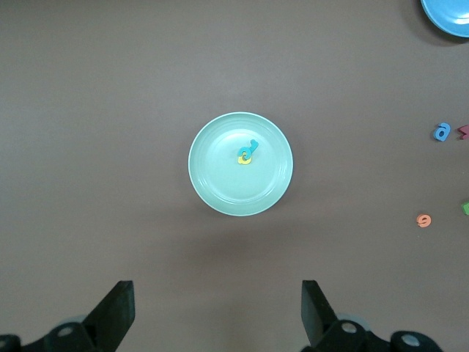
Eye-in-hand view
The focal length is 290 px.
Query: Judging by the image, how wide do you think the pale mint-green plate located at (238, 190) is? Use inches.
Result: 7.7 inches
